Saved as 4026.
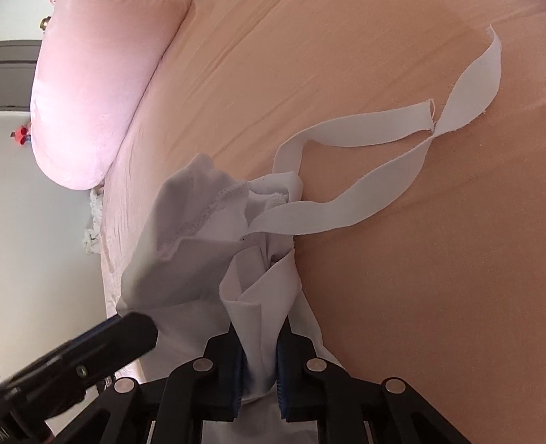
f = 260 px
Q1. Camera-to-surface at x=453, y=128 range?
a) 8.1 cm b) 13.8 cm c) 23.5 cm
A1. a) 8.1 cm

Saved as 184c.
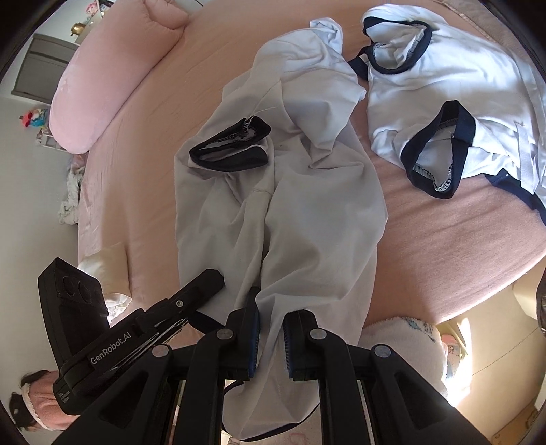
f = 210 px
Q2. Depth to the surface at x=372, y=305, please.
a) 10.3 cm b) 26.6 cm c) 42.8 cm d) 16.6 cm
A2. d) 16.6 cm

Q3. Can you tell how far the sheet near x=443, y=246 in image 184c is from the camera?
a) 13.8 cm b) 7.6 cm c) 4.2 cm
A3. a) 13.8 cm

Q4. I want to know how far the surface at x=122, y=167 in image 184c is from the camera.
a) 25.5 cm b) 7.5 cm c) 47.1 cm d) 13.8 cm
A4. c) 47.1 cm

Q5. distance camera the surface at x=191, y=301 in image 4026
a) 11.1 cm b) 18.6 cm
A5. a) 11.1 cm

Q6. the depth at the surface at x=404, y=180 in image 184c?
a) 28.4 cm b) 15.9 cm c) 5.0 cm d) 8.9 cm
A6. b) 15.9 cm

